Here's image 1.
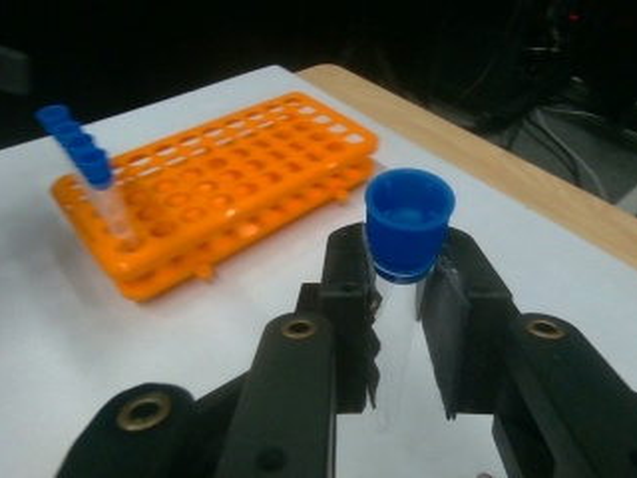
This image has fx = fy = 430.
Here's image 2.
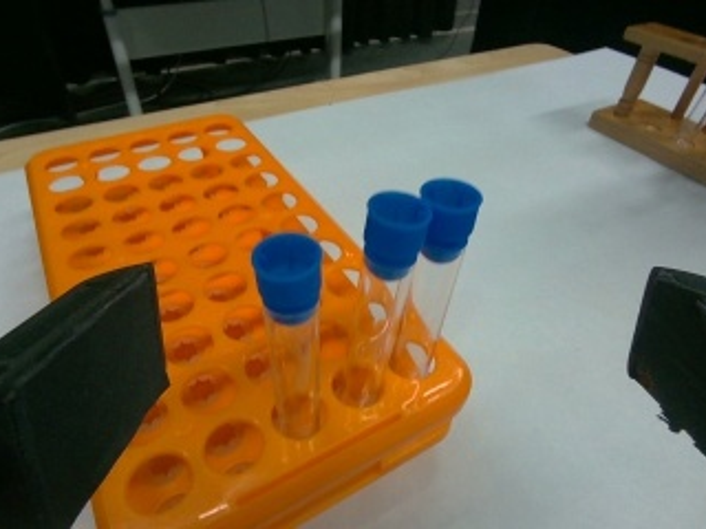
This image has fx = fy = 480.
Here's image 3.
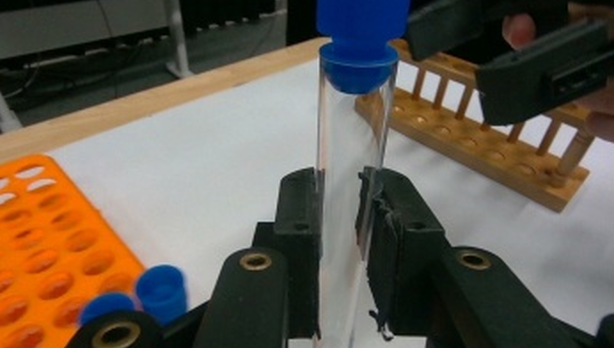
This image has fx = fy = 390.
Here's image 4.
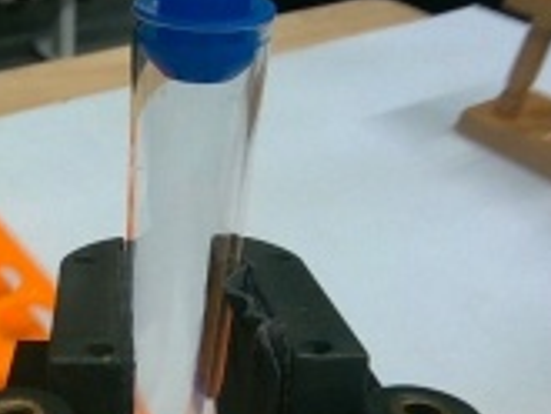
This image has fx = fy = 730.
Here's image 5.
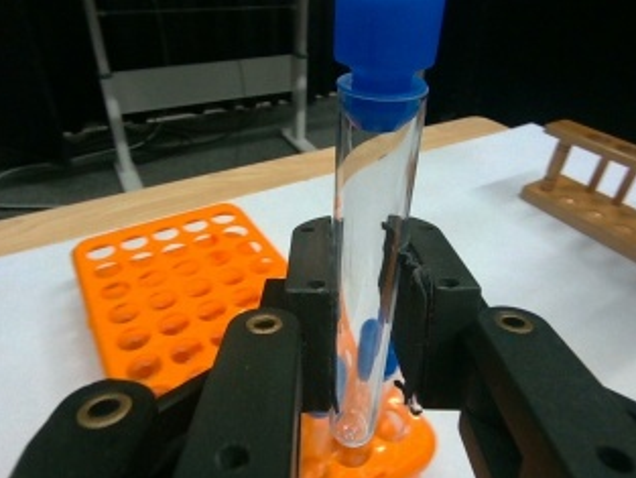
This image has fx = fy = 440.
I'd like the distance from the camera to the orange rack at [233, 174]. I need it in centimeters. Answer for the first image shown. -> 35.2 cm
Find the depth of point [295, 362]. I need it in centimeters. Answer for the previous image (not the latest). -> 7.5 cm
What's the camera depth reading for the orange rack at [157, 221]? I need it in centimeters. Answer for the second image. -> 22.6 cm
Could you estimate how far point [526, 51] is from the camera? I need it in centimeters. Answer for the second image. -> 64.2 cm
